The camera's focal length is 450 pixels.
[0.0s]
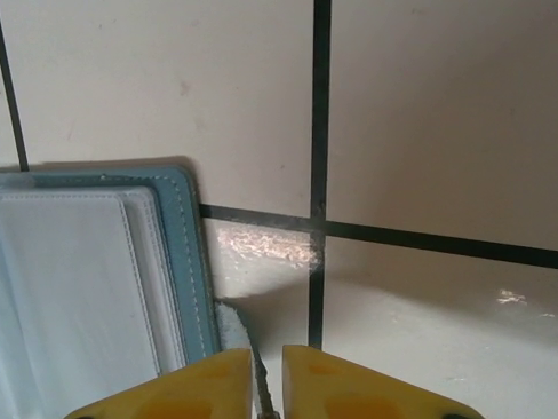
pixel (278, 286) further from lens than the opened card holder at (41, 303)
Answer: no
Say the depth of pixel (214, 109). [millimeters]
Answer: 111 millimeters
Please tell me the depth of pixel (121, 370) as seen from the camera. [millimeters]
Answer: 144 millimeters
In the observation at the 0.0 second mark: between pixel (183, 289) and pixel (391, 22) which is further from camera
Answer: pixel (183, 289)
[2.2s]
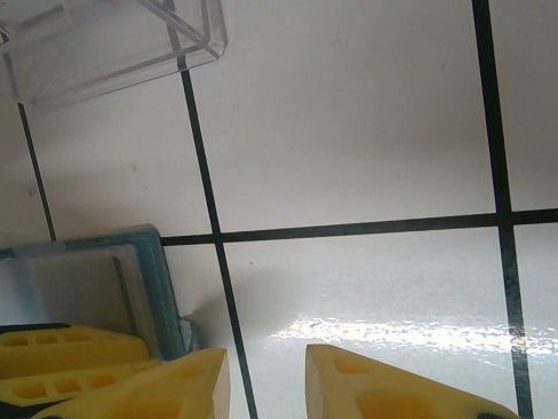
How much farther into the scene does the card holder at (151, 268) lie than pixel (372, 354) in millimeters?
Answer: 31 millimeters
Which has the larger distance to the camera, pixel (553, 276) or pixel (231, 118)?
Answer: pixel (231, 118)
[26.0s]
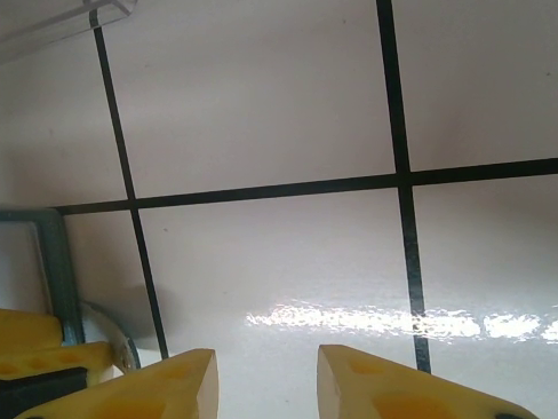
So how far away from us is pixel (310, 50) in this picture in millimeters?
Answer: 131 millimeters
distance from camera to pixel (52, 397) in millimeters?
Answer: 128 millimeters
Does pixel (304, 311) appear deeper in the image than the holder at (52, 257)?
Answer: no
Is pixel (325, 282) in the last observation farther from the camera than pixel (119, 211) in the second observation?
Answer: no
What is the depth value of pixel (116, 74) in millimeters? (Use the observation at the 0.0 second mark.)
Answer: 118 millimeters
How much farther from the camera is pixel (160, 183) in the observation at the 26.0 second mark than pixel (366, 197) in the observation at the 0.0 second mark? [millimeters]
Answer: 58 millimeters
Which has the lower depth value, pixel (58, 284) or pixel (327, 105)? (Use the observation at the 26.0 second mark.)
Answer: pixel (327, 105)
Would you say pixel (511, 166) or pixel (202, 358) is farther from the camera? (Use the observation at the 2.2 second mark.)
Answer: pixel (511, 166)
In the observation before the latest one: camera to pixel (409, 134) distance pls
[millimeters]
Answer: 137 millimeters
